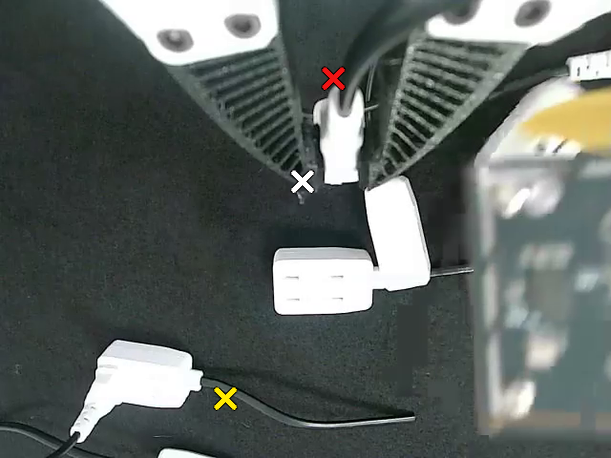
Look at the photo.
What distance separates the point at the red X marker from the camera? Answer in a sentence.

The depth of the point at the red X marker is 197 mm.

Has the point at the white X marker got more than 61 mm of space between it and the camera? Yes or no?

Yes

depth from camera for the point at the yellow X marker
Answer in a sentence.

The camera is separated from the point at the yellow X marker by 262 mm.

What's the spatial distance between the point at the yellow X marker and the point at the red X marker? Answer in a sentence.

The segment joining the point at the yellow X marker and the point at the red X marker has a length of 192 mm.

